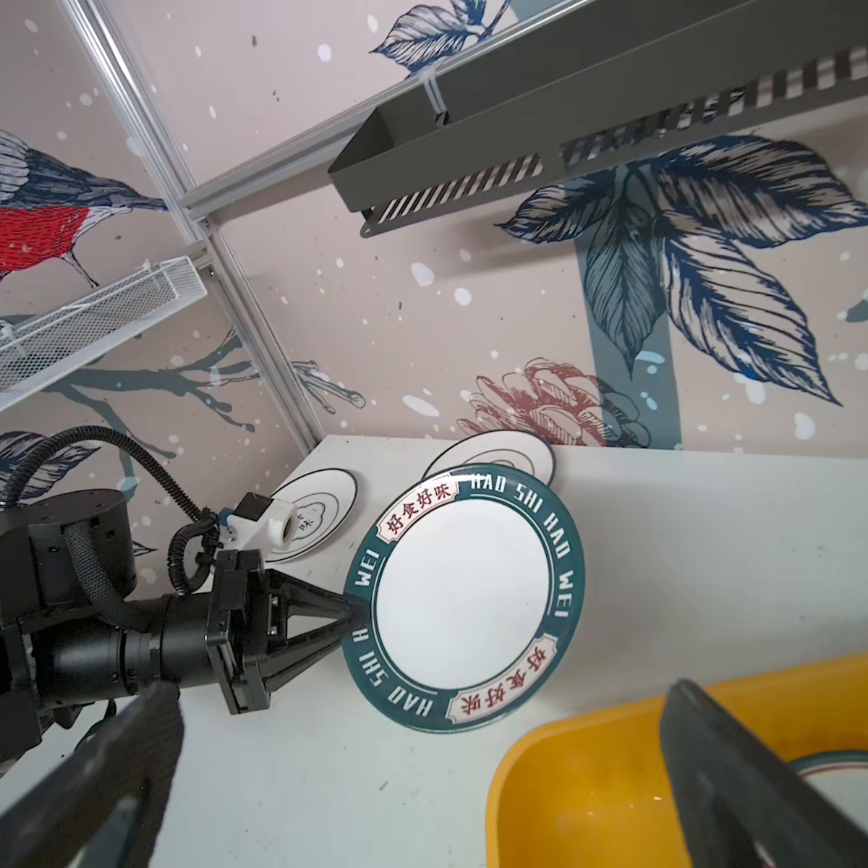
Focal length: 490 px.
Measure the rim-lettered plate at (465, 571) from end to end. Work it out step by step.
Actual size ≈ 17.3 cm
Endpoints: (460, 730), (467, 465)
Size in pixels = √((467 − 460)² + (730 − 465)²) = 265 px
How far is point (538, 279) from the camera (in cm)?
56.4
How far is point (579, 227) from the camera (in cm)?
51.1
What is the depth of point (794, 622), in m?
0.376
